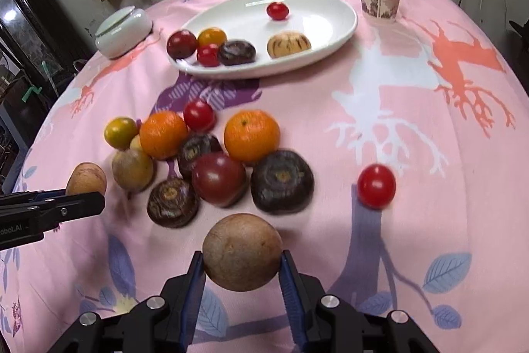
- Which direction, left or right, must x grow across the image so that the round brown fruit at pixel (241, 249) gets a smaller x than the red tomato at pixel (376, 181)?
= right
- If the photo were rotated 360 degrees, which side would the red tomato at pixel (376, 181) end up on, right or left?
= right
